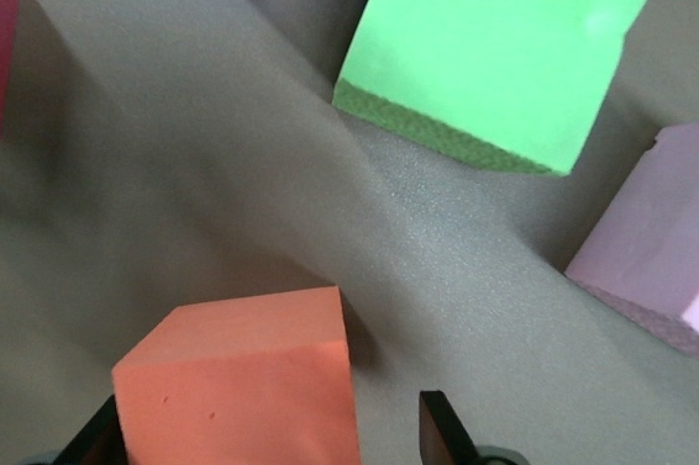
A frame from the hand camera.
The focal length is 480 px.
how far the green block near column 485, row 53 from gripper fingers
The gap is 5 inches.
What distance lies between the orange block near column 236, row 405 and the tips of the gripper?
approx 2 inches
